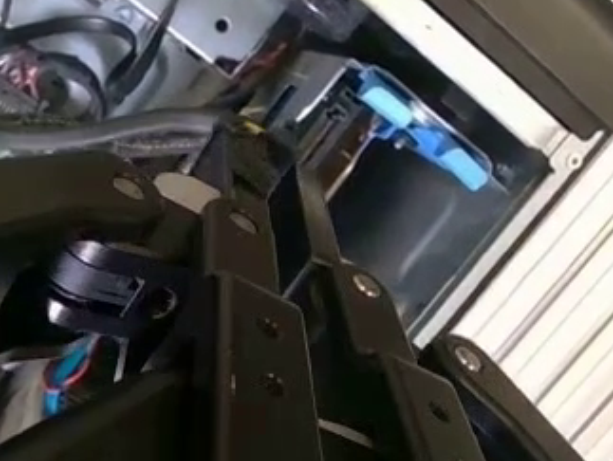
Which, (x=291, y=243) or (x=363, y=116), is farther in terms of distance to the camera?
(x=363, y=116)

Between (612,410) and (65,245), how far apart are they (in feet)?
1.486

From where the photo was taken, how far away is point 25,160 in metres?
0.100

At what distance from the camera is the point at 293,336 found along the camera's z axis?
94 millimetres

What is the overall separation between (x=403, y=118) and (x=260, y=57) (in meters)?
0.072

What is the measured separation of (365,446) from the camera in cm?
9.3

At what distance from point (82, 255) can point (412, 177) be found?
0.719 feet

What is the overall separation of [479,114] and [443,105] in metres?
0.011

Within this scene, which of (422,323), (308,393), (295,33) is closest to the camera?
(308,393)

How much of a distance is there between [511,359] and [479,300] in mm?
44

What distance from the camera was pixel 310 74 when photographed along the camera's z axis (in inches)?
9.35

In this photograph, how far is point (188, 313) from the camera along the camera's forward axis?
0.096 m

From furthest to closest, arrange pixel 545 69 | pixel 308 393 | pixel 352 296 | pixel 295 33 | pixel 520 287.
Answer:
1. pixel 520 287
2. pixel 295 33
3. pixel 545 69
4. pixel 352 296
5. pixel 308 393

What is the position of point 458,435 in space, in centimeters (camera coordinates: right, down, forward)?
(1.8, 2.4, 9.2)

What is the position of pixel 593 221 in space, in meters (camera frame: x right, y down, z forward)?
(0.159, -0.005, 0.437)

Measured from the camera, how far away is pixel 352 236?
1.023 ft

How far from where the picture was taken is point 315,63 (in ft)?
0.789

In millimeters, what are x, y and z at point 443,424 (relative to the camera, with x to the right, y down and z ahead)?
(16, 23, 93)

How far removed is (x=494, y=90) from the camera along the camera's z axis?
0.214 m

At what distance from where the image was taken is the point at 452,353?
11.8cm

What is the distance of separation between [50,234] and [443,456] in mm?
55

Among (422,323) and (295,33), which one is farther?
(295,33)
